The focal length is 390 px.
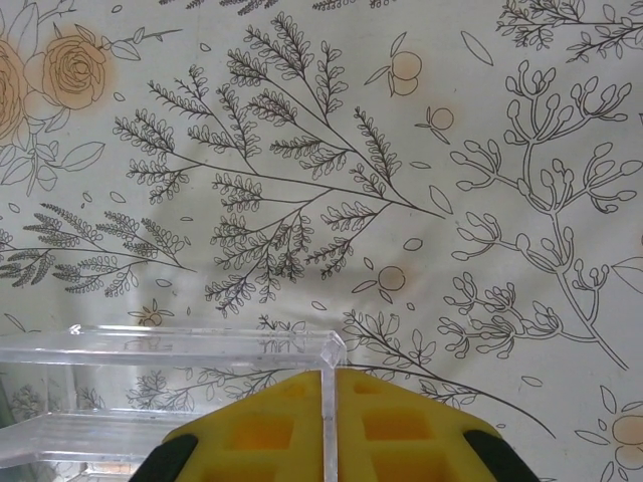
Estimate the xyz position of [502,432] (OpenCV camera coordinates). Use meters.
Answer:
(0.063, 0.068, 0.137)

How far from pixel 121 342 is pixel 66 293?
33mm

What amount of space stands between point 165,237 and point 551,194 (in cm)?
13.5

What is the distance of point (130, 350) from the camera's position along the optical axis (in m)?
0.148

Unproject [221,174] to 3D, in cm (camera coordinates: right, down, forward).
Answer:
(-3.7, -2.4, 14.0)

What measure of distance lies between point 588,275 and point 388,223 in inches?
2.59

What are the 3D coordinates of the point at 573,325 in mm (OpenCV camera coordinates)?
(82, 28, 128)

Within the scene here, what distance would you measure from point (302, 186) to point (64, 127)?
96mm

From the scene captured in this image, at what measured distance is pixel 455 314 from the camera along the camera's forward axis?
134 mm

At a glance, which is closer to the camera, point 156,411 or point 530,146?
point 530,146

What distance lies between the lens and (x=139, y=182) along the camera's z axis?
14.6 cm

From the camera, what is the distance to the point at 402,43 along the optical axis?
12.4 centimetres

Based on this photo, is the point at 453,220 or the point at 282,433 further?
the point at 453,220

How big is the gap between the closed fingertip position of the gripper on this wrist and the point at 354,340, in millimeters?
49

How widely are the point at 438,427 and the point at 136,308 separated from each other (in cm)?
13.0

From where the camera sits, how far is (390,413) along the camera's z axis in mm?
71

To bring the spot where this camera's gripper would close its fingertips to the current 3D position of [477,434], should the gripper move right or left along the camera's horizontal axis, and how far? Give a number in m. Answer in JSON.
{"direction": "right", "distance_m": 0.023}

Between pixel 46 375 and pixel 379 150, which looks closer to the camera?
pixel 379 150

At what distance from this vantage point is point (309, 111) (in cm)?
13.2

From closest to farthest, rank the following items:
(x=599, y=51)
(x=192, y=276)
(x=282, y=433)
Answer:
(x=282, y=433) < (x=599, y=51) < (x=192, y=276)

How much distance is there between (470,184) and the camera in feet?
0.415

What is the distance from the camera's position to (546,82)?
0.118 meters

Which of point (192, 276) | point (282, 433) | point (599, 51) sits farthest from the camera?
point (192, 276)

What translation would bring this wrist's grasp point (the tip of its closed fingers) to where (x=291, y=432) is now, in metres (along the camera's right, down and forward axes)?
(-0.007, -0.001, -0.024)

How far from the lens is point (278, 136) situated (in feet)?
0.442

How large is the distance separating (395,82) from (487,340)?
9.1 cm

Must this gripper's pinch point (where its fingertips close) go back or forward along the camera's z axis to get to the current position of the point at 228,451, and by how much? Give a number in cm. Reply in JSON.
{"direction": "back", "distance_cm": 3.4}
